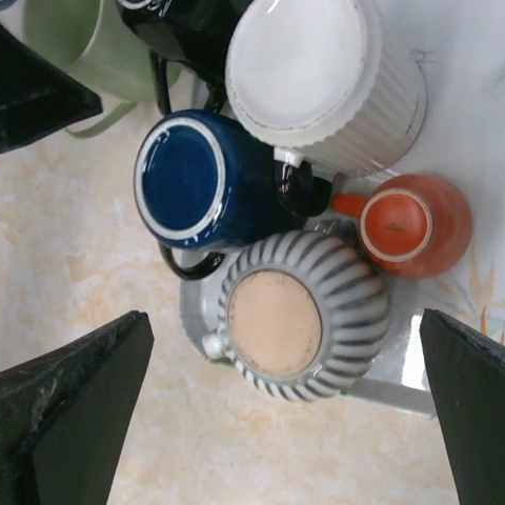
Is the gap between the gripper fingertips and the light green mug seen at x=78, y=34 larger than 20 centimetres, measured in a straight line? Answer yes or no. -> yes
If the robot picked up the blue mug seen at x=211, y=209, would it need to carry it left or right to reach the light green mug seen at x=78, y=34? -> left
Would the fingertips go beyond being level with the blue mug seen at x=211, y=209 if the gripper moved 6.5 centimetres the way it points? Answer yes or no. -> no
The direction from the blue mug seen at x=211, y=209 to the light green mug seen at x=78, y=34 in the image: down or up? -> up
